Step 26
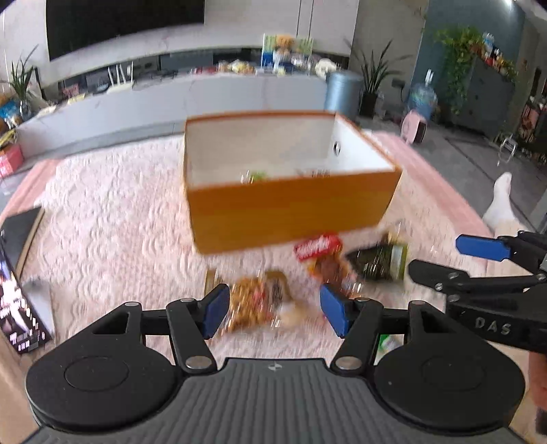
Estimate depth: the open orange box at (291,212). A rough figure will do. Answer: That's 31 cm.
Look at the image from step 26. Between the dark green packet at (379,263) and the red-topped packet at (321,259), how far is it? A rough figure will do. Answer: About 8 cm, straight-line.
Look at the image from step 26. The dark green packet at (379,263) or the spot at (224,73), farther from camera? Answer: Farther: the spot at (224,73)
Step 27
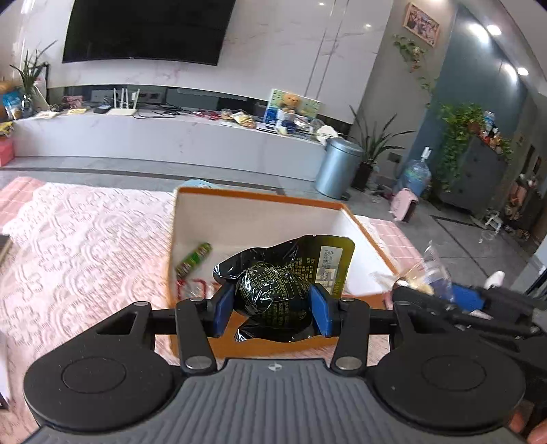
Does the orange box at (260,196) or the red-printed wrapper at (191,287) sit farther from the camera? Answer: It's the orange box.
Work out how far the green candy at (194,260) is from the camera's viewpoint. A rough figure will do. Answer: Around 37 cm.
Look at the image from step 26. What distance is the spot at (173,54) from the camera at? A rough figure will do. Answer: The camera is 139 cm from the spot at (173,54).
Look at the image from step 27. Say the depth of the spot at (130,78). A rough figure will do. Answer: I'd estimate 132 cm.
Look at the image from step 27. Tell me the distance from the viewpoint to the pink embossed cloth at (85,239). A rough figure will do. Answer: I'd say 35 cm.
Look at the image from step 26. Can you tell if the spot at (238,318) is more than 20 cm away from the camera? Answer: Yes.
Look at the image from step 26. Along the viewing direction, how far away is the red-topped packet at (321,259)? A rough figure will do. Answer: Around 33 cm.
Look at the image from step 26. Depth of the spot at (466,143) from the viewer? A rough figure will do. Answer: It's roughly 195 cm from the lens.
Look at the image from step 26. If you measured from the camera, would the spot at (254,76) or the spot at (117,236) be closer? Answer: The spot at (117,236), by the look of it.
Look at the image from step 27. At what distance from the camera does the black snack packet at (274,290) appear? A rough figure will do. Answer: Around 13 cm.
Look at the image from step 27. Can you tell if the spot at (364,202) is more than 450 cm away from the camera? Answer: No.
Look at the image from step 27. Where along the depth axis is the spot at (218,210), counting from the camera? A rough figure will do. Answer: Roughly 38 cm.
